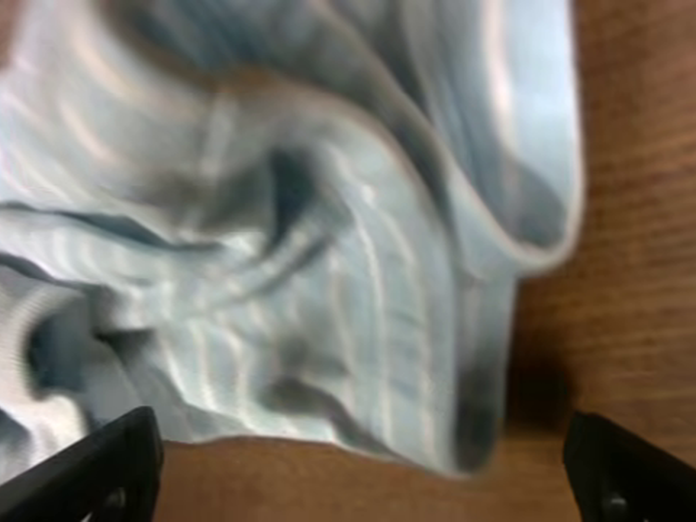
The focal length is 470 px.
> Between the spot at x=540, y=500 and the spot at x=347, y=80, which is nearer the lens?
A) the spot at x=347, y=80
B) the spot at x=540, y=500
A)
> If I'm looking through this camera, how far away is the spot at x=226, y=22?
A) 19.5 centimetres
B) 9.1 centimetres
B)
> Please report the distance between the lens and the spot at x=126, y=377.
A) 8.8 centimetres
B) 13.5 centimetres
C) 31.8 centimetres
D) 20.7 centimetres
B)
> Give the depth of the spot at x=279, y=257 relative to the camera.
A) 5.4 centimetres
B) 10.4 centimetres
B)
